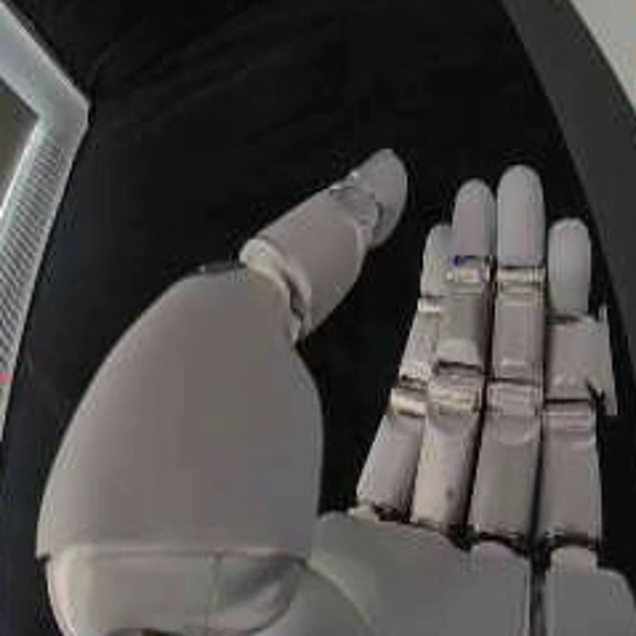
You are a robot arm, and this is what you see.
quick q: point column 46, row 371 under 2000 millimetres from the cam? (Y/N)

Y

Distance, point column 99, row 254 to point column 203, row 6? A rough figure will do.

792 millimetres

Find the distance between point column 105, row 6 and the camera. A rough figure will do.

1062 millimetres

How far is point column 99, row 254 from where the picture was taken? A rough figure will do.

984 millimetres

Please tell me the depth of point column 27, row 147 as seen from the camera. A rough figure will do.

1156 millimetres

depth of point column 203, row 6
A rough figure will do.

1107 millimetres

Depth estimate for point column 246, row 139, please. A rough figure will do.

847 millimetres

